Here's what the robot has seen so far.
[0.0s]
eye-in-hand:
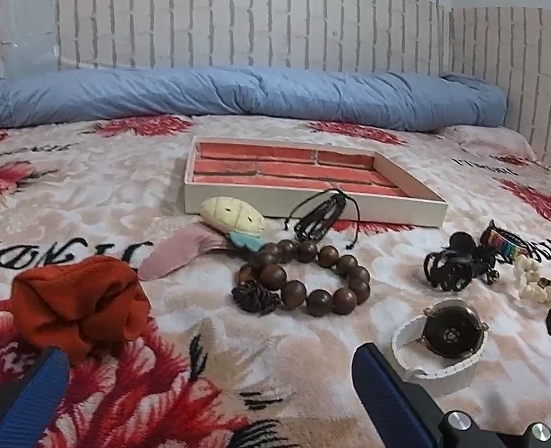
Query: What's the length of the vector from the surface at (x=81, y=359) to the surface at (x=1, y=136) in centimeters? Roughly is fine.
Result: 101
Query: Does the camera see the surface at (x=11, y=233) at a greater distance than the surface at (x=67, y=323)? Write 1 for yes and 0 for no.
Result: 1
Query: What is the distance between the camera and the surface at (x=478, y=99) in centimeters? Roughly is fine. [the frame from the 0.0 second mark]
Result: 107
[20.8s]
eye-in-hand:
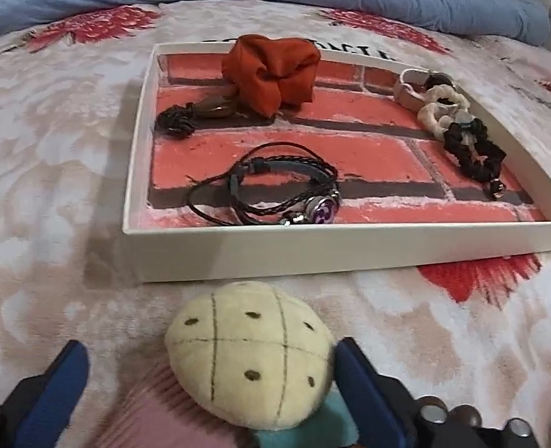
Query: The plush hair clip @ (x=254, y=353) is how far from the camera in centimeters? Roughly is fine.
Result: 9
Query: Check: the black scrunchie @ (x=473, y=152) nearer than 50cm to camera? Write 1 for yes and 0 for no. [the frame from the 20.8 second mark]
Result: 1
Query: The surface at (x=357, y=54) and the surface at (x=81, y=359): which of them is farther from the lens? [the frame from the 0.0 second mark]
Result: surface at (x=357, y=54)
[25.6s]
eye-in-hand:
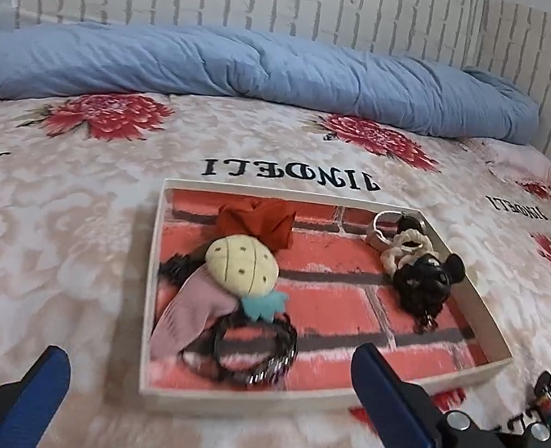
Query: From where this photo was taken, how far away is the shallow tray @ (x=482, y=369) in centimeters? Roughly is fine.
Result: 24
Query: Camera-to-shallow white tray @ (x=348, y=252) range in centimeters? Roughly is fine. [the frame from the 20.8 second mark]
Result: 15
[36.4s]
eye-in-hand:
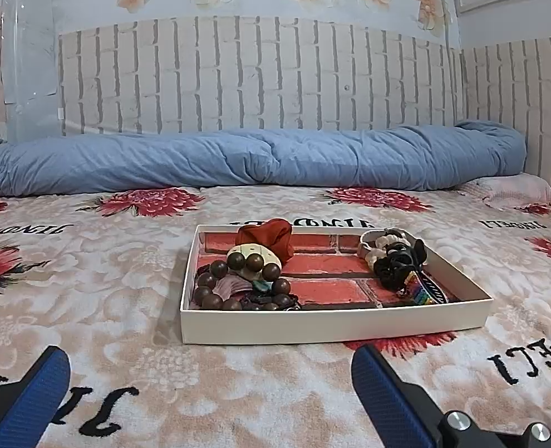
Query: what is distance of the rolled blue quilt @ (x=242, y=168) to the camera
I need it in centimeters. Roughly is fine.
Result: 94
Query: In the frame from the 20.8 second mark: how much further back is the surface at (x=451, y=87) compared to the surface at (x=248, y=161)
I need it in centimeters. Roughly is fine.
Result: 9
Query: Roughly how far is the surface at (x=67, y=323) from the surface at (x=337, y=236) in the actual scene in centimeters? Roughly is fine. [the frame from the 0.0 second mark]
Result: 27
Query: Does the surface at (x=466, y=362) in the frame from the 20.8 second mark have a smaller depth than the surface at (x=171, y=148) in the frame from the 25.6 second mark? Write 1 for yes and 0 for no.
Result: 1
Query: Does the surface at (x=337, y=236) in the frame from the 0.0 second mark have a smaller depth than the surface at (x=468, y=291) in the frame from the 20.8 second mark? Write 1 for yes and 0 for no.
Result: 0
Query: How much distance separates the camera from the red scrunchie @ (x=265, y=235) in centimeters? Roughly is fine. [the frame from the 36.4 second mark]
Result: 42
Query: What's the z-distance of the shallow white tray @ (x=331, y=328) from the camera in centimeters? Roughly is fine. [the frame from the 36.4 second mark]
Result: 29
